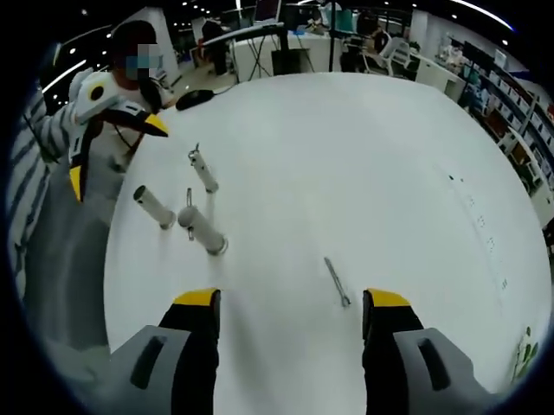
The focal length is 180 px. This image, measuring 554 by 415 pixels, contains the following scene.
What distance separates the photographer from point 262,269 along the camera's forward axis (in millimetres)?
169

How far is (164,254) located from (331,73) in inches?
24.99

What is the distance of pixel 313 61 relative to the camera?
1.437 meters

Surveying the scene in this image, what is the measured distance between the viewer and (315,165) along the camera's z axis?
0.769ft

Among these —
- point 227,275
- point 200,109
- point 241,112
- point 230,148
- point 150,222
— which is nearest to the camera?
point 227,275

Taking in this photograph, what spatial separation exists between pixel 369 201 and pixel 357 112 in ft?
0.713

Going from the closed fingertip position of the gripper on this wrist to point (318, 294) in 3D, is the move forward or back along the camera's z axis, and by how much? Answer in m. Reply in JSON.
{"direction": "forward", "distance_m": 0.029}

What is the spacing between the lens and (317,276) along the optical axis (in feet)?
0.535

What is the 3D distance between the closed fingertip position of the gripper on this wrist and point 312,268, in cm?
4.8

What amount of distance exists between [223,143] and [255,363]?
299mm

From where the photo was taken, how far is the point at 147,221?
8.07 inches

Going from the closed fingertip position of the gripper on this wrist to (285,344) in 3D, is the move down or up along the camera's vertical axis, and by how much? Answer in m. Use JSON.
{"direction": "down", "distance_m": 0.056}

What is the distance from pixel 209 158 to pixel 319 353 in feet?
0.941

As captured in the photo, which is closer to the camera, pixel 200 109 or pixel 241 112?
pixel 241 112

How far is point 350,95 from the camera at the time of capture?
35.2cm

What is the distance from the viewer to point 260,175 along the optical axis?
231 mm

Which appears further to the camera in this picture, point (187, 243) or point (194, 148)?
point (194, 148)

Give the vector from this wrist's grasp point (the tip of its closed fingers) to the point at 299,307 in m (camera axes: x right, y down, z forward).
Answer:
(0.008, 0.025, 0.024)

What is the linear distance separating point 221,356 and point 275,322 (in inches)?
2.63

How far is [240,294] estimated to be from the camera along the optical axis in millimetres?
157

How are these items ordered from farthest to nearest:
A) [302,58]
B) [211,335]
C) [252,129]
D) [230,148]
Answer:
[302,58] > [252,129] > [230,148] > [211,335]

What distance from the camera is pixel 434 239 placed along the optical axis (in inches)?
6.64

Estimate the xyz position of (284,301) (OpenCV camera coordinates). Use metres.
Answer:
(-0.002, 0.082, 0.153)

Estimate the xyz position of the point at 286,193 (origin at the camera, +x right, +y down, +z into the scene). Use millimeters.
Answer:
(1, -21, 214)

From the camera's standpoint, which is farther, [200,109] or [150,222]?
[200,109]

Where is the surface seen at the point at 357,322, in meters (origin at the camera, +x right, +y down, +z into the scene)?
(0.065, 0.101, 0.137)

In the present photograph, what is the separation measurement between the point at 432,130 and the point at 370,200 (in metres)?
0.298
